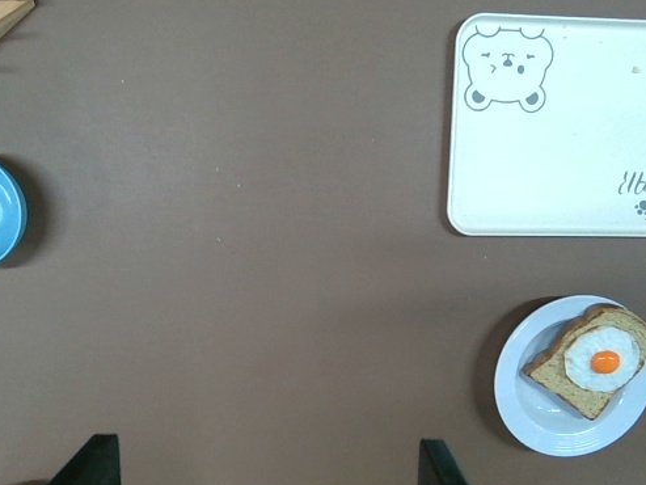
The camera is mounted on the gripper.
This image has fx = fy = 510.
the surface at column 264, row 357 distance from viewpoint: 646 mm
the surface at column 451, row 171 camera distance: 651 mm
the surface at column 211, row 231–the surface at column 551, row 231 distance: 436 mm
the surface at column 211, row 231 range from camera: 625 mm
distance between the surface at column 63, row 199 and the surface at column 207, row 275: 195 mm
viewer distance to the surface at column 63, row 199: 602 mm
